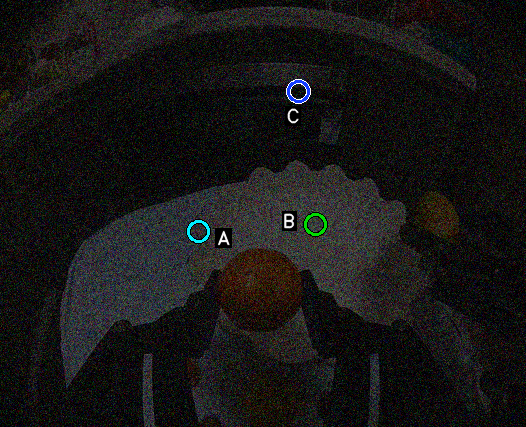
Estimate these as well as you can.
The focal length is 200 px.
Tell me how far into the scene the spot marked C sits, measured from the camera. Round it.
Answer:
About 13 inches.
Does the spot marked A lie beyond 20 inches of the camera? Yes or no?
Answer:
no
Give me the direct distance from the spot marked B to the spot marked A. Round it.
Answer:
They're about 7 inches apart.
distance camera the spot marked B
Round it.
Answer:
About 12 inches.
